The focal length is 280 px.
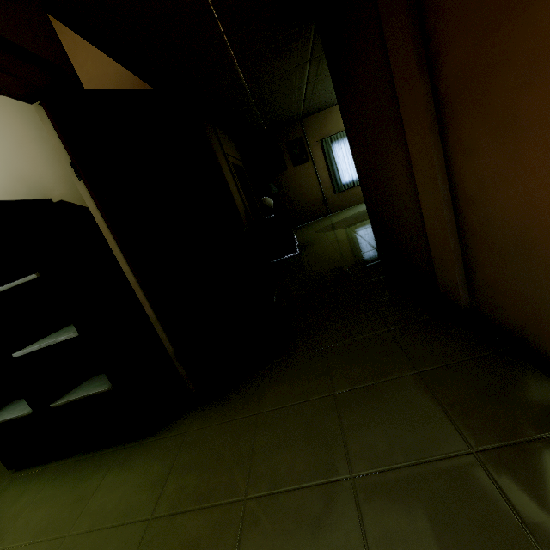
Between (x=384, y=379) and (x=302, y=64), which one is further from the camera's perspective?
(x=302, y=64)

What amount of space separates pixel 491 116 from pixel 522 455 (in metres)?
1.33

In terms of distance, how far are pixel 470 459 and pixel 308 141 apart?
325 inches

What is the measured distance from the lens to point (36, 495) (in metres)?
1.78

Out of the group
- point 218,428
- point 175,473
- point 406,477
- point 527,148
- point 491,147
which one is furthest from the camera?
point 218,428

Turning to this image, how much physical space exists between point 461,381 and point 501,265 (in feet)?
2.05

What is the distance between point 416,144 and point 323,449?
5.95ft

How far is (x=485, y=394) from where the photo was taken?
132 centimetres

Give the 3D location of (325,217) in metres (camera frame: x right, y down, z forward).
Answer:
(1.52, -1.73, 8.31)

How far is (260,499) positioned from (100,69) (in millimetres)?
6167

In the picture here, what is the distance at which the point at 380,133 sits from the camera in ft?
7.72

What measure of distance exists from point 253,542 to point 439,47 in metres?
2.30

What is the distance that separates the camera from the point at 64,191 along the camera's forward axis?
5.83 ft

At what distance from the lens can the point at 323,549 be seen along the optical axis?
39.1 inches

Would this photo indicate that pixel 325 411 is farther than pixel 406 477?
Yes

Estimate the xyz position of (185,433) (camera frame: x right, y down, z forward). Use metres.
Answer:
(-0.59, 1.05, 1.81)

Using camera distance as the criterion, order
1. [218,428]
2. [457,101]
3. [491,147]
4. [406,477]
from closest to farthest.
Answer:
[406,477]
[491,147]
[457,101]
[218,428]

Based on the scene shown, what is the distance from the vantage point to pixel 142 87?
457 centimetres

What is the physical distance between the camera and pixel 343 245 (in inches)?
185

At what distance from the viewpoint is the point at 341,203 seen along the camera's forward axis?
8.42 m

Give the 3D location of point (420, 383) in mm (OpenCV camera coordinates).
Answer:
(798, 596, 1507)

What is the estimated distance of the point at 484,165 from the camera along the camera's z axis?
4.13ft
